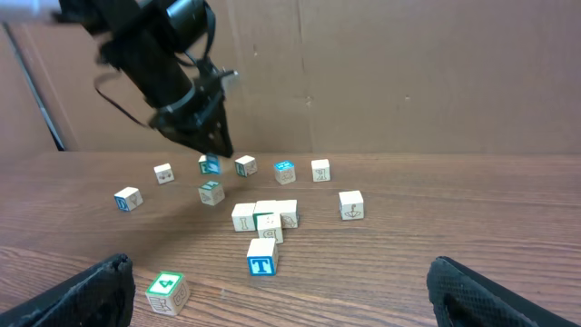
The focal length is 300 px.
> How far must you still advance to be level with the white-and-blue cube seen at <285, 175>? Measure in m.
0.402 m
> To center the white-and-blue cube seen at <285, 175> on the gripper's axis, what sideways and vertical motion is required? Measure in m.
left 0.007 m, down 0.171 m
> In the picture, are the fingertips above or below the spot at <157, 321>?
above
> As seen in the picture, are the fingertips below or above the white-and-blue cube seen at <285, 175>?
below
